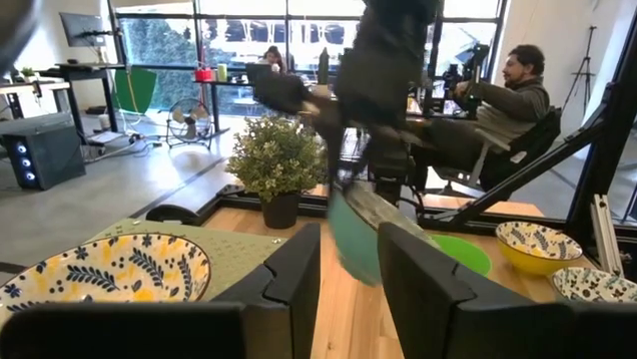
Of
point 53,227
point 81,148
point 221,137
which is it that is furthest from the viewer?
point 221,137

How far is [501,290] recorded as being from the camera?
6.2cm

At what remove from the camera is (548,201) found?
8.897ft

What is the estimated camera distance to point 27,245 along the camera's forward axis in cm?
205.0

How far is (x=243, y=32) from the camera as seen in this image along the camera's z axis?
13.359ft

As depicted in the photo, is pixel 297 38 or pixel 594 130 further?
pixel 297 38

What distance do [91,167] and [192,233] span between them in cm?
381.5

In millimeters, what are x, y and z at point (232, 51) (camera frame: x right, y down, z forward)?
(-1096, -1637, 4167)

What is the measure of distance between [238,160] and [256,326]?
1.882ft

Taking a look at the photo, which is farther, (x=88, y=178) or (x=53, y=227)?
(x=88, y=178)

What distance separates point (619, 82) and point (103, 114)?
5.11 m

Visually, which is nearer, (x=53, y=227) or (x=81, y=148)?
(x=53, y=227)

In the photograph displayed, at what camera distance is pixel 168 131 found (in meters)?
4.35

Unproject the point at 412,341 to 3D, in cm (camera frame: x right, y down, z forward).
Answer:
(2.3, 3.9, 7.7)

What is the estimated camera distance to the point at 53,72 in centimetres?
351.4

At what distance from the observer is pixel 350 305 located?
452mm

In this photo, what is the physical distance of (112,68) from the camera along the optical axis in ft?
13.21

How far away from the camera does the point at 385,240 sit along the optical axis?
97 millimetres

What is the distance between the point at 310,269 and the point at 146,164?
3.96 meters

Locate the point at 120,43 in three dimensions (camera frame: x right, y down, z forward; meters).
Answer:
(-2.613, -1.794, 4.286)

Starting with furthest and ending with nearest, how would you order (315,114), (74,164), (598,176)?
(74,164), (598,176), (315,114)

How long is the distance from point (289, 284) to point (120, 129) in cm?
507.9

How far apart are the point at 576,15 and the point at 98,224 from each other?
479.5cm
